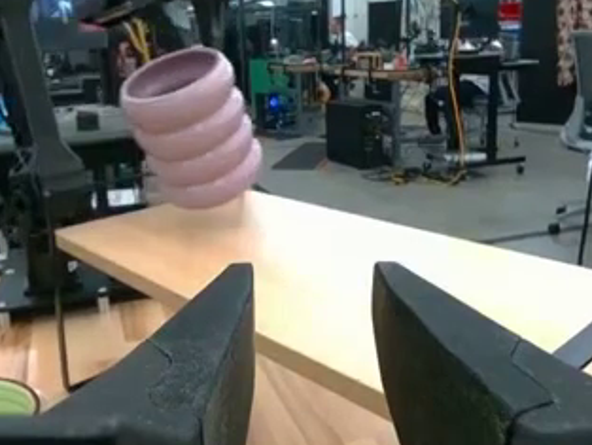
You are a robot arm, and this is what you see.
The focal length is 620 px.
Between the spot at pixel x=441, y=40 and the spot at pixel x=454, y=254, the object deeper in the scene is the spot at pixel x=441, y=40.
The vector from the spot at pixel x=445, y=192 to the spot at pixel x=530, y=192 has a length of 0.56 m.
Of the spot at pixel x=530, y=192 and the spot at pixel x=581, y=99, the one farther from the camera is the spot at pixel x=530, y=192.
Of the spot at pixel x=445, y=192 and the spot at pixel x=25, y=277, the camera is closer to the spot at pixel x=25, y=277.
